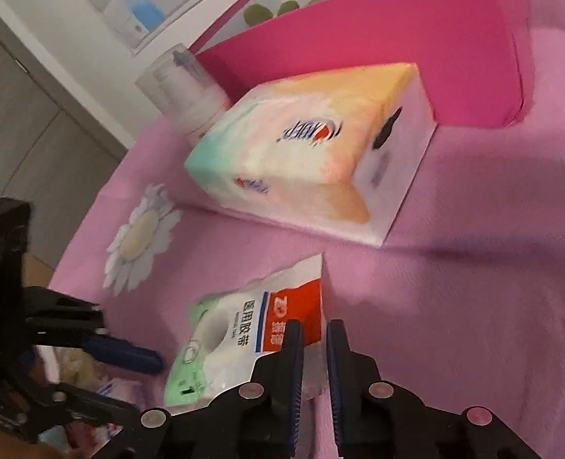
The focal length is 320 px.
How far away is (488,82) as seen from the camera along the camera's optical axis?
0.391 ft

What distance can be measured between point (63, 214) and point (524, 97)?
156.0cm

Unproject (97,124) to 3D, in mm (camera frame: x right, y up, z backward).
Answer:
(-874, 496, -1254)

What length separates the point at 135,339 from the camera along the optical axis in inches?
8.69

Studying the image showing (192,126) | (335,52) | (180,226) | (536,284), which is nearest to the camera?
(536,284)

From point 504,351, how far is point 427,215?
73 mm

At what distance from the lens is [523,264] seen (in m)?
0.100

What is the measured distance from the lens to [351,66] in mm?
163

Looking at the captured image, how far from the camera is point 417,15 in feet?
0.360

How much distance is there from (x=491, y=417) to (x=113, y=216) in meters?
0.449

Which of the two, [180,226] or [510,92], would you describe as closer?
[510,92]

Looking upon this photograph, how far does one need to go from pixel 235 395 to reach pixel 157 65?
209mm

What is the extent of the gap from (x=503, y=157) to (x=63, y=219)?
61.02 inches

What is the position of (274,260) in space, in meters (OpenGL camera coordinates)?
(-0.005, -0.017, -0.181)

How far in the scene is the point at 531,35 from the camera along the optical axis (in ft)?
0.514

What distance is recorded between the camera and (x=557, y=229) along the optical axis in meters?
0.095

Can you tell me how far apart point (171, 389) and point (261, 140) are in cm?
13.4

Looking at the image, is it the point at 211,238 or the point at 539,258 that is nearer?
the point at 539,258

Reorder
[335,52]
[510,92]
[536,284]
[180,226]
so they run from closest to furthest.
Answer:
[536,284], [510,92], [335,52], [180,226]

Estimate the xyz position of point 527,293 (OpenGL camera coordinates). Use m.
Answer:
(0.093, -0.024, -0.094)

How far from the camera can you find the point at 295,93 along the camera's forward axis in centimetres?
16.3

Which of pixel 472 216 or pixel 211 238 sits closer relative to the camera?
pixel 472 216

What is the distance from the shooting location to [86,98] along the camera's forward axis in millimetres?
1181
